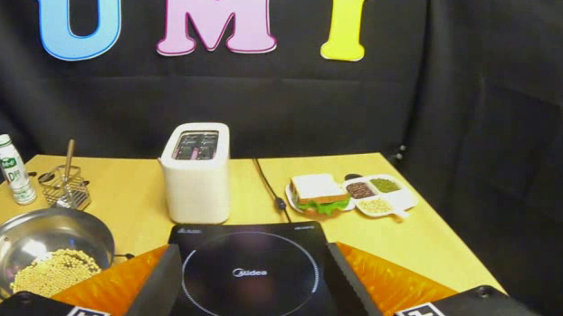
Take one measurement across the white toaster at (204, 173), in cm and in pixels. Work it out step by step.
Physical size ≈ 12.2 cm
Edges: (164, 173), (228, 173)
Apparent size = 228 - 164 = 64 px
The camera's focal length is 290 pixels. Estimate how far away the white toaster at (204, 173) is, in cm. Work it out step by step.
Distance from the camera = focal length × physical size / apparent size = 290 × 12.2 / 64 = 55.3 cm
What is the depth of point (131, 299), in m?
0.09
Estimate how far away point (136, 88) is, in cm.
88.6
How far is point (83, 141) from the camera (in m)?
0.90
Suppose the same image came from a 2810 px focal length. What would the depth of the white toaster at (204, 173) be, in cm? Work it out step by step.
Distance from the camera = focal length × physical size / apparent size = 2810 × 12.2 / 64 = 535.7 cm
